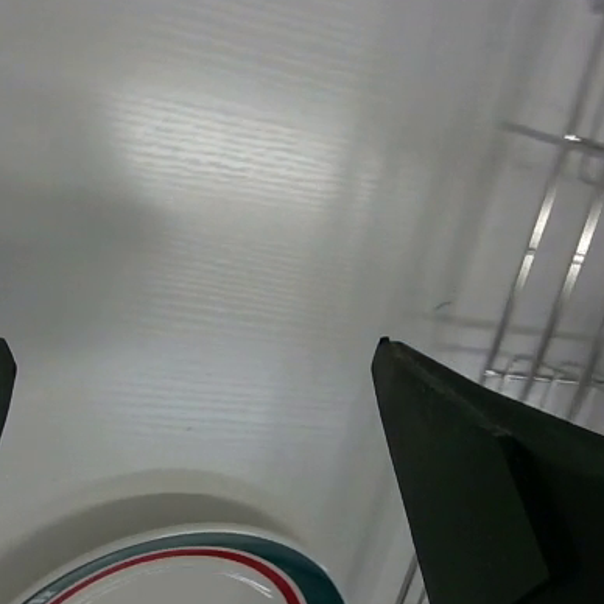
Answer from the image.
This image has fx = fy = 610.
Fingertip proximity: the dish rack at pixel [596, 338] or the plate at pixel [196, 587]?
the plate
